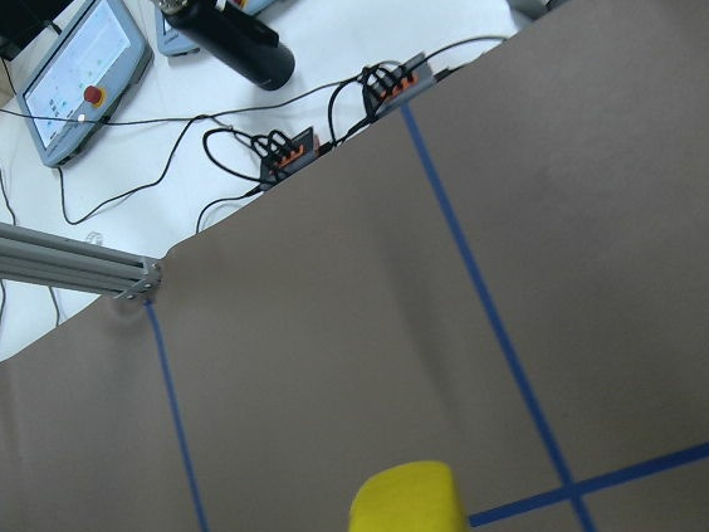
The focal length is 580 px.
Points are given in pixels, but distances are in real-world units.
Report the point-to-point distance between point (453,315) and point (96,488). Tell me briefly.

About 52.1 cm, straight-line.

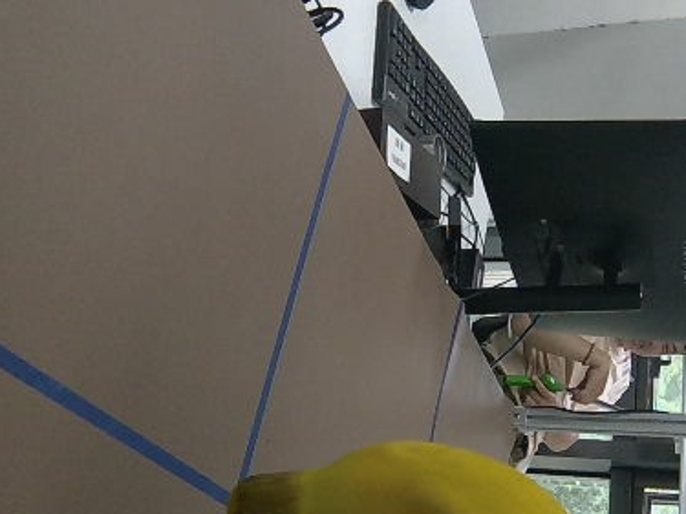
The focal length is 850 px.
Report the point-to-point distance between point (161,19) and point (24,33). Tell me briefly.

About 11.9 cm, straight-line.

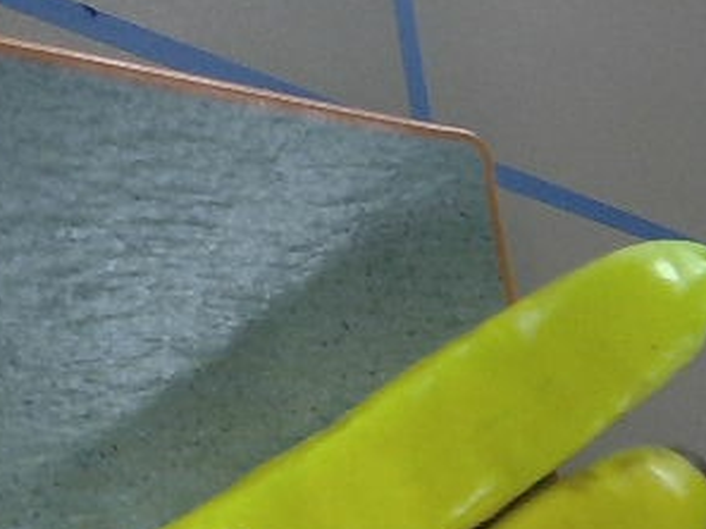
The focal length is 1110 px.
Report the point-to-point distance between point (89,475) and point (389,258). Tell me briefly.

About 9.0 cm, straight-line.

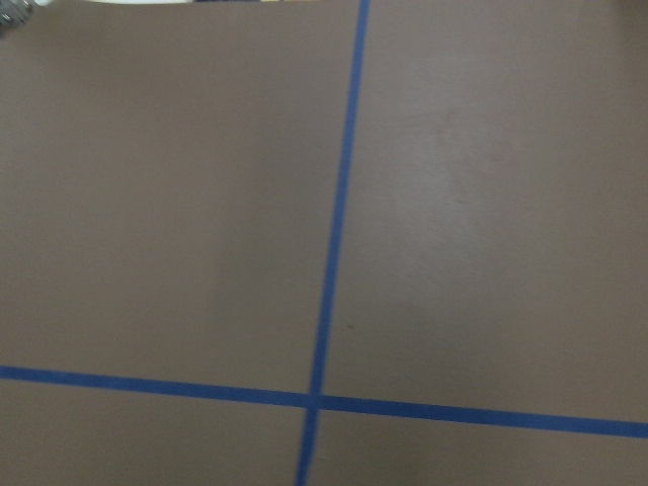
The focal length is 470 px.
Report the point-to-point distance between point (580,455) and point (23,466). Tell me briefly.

About 39.9 cm, straight-line.

